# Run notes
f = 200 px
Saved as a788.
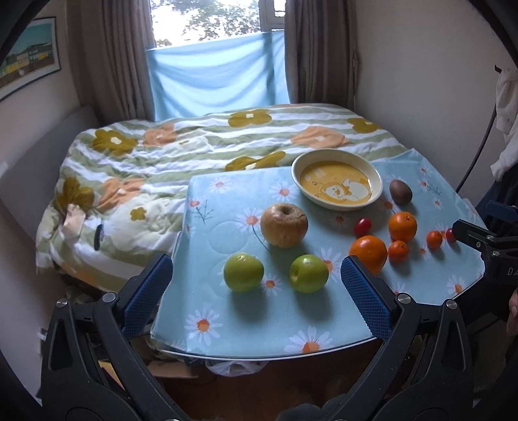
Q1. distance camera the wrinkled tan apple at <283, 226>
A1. approx. 275 millimetres

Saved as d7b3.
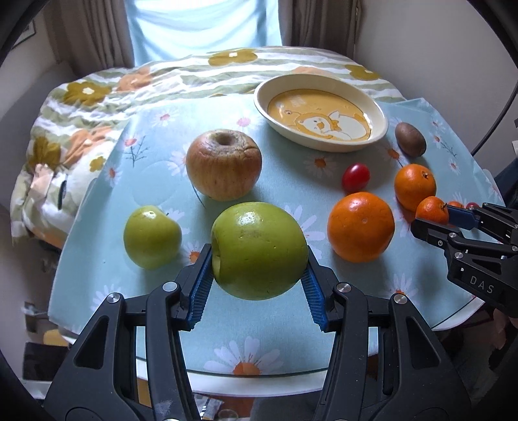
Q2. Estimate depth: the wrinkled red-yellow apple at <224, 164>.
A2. approx. 157 millimetres

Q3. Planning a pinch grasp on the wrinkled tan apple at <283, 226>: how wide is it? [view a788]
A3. approx. 72 millimetres

